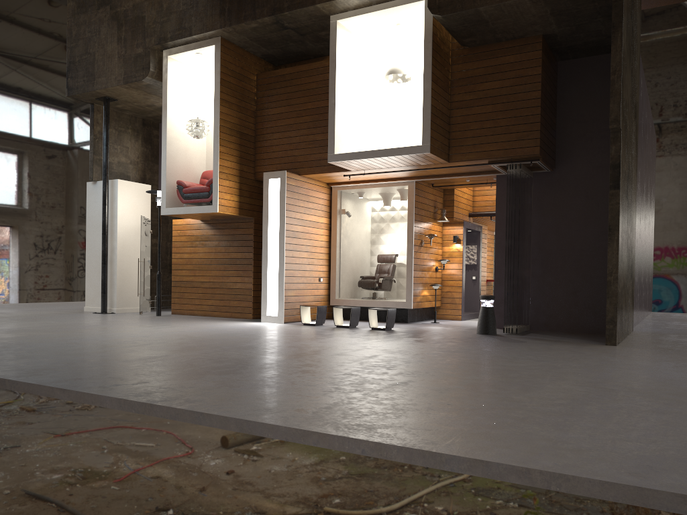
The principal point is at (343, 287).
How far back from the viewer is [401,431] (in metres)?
3.65

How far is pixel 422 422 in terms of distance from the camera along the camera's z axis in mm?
3875

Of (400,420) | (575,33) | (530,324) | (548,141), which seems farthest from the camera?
(530,324)

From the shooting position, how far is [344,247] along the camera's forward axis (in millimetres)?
13704

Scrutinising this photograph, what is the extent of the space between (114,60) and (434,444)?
41.5 ft

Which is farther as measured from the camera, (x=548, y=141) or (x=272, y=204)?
(x=272, y=204)

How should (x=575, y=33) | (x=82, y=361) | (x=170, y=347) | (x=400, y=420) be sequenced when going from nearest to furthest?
(x=400, y=420) < (x=82, y=361) < (x=170, y=347) < (x=575, y=33)

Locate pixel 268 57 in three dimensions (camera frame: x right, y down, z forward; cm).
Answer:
(-164, -504, 1301)

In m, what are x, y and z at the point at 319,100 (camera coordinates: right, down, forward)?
(-0.49, -3.81, 12.12)

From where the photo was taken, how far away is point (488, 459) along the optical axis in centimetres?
310

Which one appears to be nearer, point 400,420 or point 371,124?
point 400,420

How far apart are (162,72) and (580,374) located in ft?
35.5

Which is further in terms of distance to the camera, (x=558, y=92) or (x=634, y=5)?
(x=558, y=92)

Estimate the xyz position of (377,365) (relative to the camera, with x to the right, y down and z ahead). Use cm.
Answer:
(36, 85, 639)

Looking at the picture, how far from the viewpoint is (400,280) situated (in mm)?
14450

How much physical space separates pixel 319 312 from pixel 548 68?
605 cm

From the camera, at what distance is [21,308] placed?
15388 millimetres

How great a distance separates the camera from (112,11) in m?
13.1

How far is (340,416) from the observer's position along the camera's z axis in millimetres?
4023

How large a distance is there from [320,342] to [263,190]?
4.74 m

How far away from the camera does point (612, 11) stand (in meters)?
8.69

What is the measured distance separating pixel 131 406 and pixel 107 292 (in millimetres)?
10532

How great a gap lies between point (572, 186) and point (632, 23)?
2.84m
